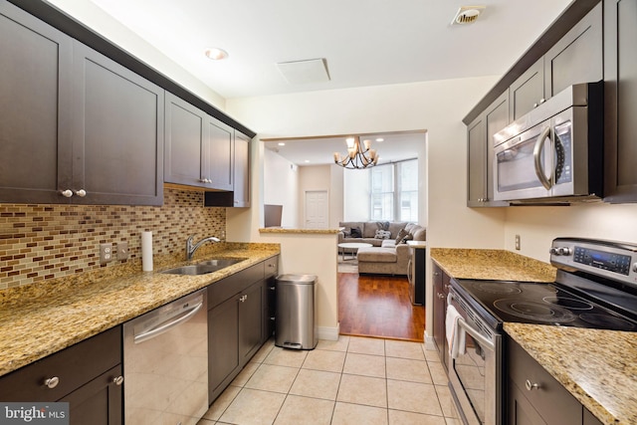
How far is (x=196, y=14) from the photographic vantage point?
1732 millimetres

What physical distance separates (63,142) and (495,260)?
121 inches

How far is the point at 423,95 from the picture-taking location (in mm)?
2648

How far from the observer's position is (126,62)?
148cm

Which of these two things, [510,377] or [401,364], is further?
[401,364]

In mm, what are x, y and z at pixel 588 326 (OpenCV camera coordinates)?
(1055, 447, 1055)

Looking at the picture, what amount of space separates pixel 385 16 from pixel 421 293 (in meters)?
3.36

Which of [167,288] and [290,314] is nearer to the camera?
[167,288]

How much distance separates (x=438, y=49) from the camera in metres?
2.10

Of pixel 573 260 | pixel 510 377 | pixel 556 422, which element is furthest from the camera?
pixel 573 260

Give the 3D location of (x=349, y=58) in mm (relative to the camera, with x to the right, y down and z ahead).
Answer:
(259, -1273, 2230)

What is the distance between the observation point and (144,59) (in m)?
1.99

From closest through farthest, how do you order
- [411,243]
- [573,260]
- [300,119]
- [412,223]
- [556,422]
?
[556,422] < [573,260] < [300,119] < [411,243] < [412,223]

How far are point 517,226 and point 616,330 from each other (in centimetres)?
143

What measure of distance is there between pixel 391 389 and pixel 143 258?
206cm

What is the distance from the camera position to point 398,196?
789 centimetres

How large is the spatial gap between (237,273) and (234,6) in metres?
1.77

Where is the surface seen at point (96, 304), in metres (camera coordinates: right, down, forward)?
(-1.03, 0.42, 1.25)

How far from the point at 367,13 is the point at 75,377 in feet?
7.61

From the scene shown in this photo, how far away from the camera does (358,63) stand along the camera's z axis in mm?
2307

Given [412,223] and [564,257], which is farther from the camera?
[412,223]

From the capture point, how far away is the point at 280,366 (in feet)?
7.57

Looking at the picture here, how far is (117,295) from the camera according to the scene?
1.39 meters
